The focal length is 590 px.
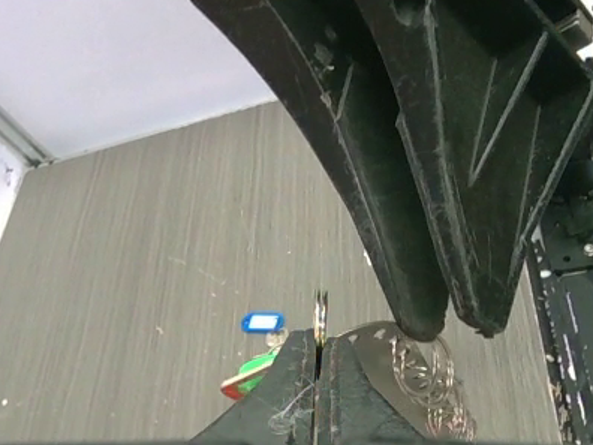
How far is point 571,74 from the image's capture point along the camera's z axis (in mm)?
160

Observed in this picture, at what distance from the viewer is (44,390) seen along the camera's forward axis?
2.172 feet

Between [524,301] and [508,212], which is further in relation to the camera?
[524,301]

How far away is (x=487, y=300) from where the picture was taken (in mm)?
135

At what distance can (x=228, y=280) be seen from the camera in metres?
0.655

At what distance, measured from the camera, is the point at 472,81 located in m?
0.149

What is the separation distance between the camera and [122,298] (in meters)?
0.700

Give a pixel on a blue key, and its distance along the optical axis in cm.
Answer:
(262,321), 59.9 cm

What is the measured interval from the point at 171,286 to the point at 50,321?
17.1 cm

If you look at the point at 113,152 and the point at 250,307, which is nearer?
the point at 250,307

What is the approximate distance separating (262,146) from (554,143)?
0.621 m

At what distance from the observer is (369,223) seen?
157 mm

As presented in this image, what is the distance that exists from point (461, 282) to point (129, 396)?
0.549 m

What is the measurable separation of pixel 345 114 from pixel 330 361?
0.071 m

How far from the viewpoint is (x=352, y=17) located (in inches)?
6.60

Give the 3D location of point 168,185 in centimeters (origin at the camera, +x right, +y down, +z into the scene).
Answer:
(-16.8, -4.8, 79.1)

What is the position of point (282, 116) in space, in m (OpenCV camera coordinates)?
(-0.018, -0.137, 0.787)

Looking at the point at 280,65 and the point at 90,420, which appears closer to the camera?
the point at 280,65
